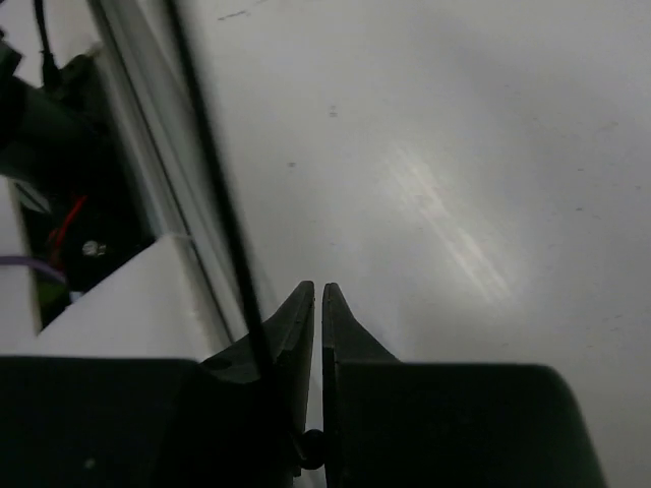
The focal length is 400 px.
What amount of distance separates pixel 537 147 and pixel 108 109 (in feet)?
0.98

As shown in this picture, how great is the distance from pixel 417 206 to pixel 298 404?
143mm

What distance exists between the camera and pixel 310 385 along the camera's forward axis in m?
0.04

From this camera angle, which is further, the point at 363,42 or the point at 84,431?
the point at 363,42

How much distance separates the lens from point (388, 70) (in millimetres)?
231

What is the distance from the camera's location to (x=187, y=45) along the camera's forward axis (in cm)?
30.1

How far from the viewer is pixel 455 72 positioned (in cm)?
21.5

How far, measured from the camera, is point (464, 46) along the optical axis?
0.22 metres

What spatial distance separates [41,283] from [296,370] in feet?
0.97

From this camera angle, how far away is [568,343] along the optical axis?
0.16 metres

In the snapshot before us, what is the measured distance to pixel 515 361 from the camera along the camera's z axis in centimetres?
17.0

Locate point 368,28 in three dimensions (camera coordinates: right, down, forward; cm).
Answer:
(2.1, -13.0, 24.4)

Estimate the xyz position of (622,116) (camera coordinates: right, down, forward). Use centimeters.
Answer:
(13.1, -5.7, 18.0)

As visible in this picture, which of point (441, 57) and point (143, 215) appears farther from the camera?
point (143, 215)

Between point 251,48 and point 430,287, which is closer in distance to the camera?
point 430,287

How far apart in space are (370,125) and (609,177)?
119mm

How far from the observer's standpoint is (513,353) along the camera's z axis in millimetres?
171
